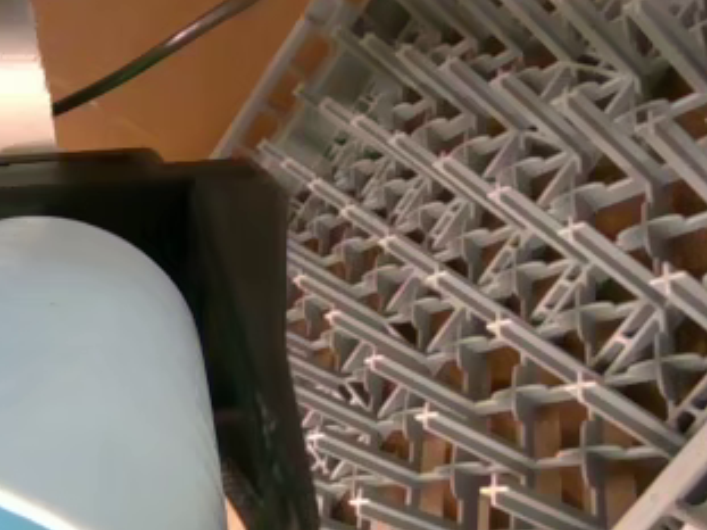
Point (596, 35) or point (126, 58), which one's closer? Tell me briefly.

I'd say point (596, 35).

What distance separates point (599, 433) from the camera in inches? Tell me briefly.

About 14.7 in from the camera.

Which is farther away in this picture, point (62, 399) or point (414, 285)? Tell me briefly.

That's point (414, 285).

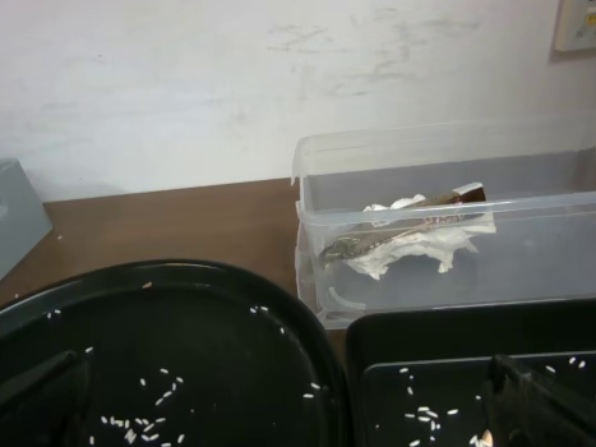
Point (355, 129) or point (470, 286), which one's closer? Tell me briefly.

I'd say point (470, 286).

What distance separates point (186, 308) from the camera in inches? Tell me briefly.

About 14.9 in from the camera.

Which is farther away in this picture, point (364, 289) or point (166, 67)? Tell me briefly.

That's point (166, 67).

